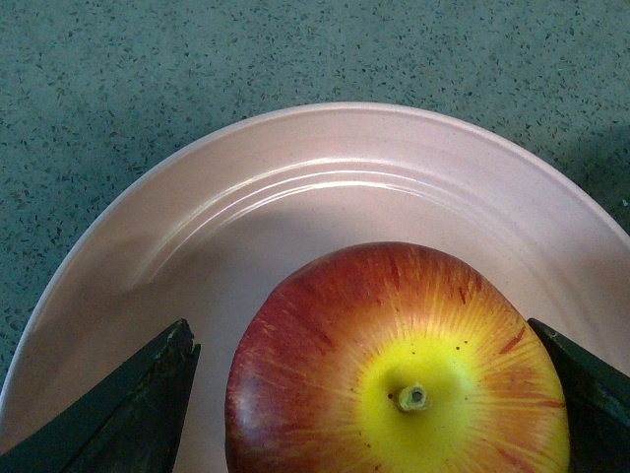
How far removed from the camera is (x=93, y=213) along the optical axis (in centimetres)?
15.2

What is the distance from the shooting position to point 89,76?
0.574 ft

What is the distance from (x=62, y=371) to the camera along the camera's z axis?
0.109m

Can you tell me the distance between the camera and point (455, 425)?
0.233ft

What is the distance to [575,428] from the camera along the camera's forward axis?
7.9 cm

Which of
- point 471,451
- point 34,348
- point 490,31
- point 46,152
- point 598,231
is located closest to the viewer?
point 471,451

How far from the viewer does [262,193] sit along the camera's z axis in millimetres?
144

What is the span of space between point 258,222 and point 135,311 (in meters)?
0.051

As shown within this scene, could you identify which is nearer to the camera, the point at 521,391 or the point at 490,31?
the point at 521,391

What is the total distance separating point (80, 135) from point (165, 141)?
36mm

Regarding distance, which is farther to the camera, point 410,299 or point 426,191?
point 426,191

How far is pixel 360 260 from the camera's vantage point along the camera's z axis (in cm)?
8.3

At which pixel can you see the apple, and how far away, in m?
(394, 365), 0.073 m

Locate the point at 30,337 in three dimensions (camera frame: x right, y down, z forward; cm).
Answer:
(-7.7, 2.6, 10.5)

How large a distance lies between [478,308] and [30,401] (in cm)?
11.4

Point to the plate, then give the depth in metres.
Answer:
(294, 187), 0.147 metres

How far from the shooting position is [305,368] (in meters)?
0.073

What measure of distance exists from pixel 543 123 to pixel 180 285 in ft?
0.570

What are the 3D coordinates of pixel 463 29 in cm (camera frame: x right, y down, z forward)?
(7.6, -10.9, 19.9)
